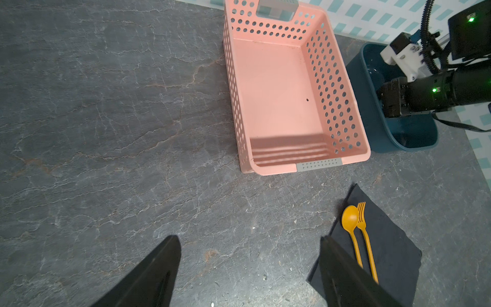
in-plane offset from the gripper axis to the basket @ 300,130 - right: 11.1 cm, down: 3.8 cm
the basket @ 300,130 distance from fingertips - 29.0 cm
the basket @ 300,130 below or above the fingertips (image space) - above
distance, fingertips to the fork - 33.5 cm
